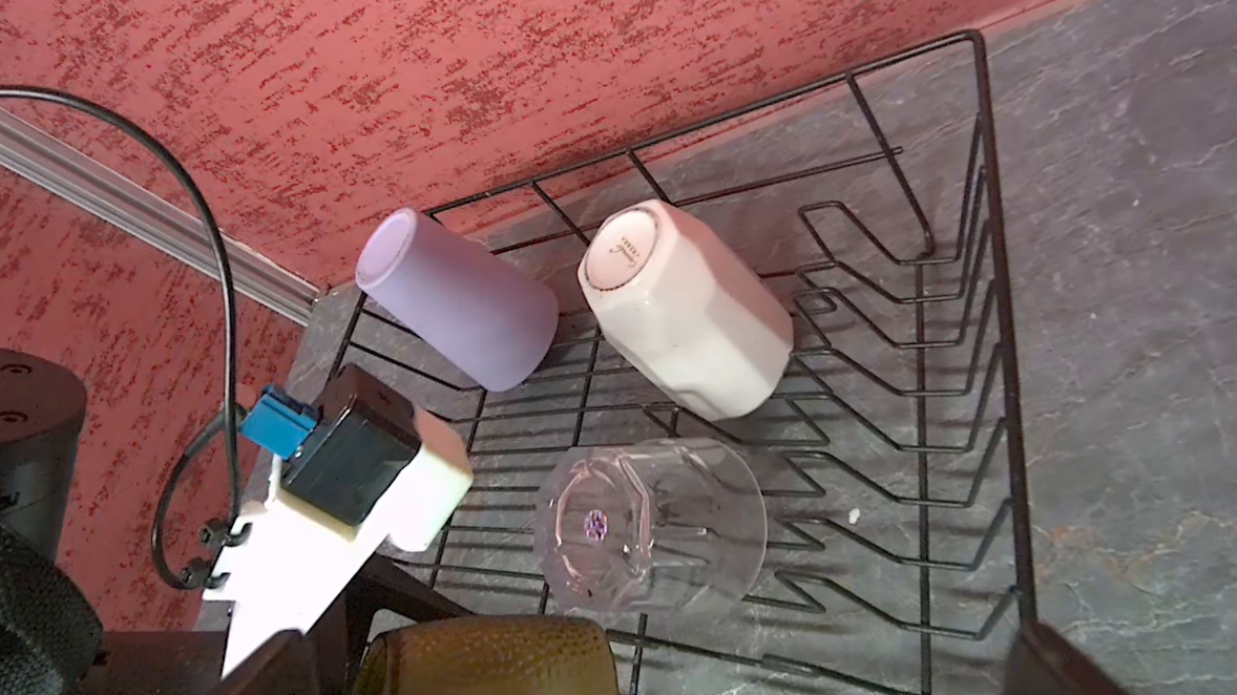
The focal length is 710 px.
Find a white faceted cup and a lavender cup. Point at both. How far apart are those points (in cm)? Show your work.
White faceted cup: at (683, 324), depth ≈ 34.5 cm
Lavender cup: at (459, 298), depth ≈ 47.6 cm
Offset across the image ≈ 14.4 cm
Depth offset = 47.6 - 34.5 = 13.1 cm
Total distance = √(offset across the image² + depth offset²) = √(14.4² + 13.1²) = 19.5 cm
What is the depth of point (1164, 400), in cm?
31.4
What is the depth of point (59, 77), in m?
0.627
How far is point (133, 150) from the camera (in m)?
0.705
